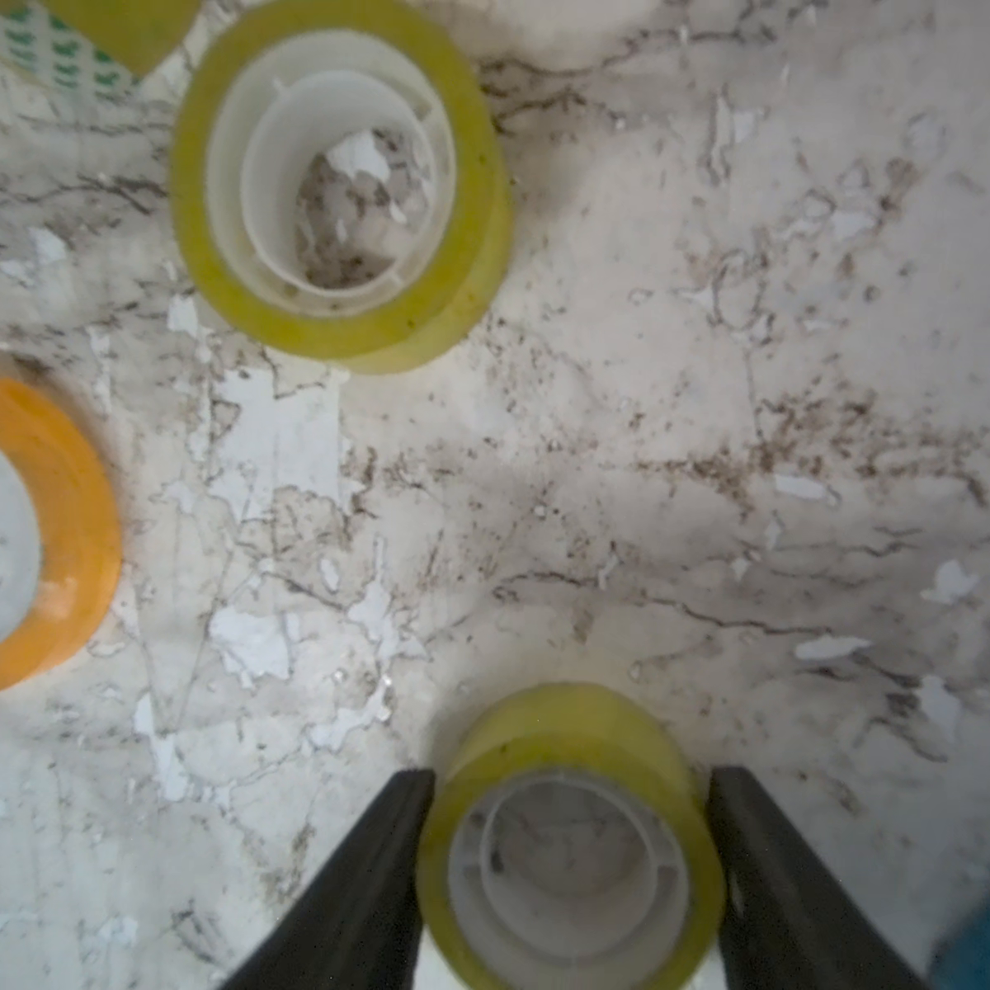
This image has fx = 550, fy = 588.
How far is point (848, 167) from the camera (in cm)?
8.7
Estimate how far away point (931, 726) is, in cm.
9.4
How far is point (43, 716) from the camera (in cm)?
10.4
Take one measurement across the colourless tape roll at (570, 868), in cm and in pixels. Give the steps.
Actual span ~ 4.2 cm
Opposite edges: (421, 836), (710, 836)
Apparent span = 710 - 421 = 289 px
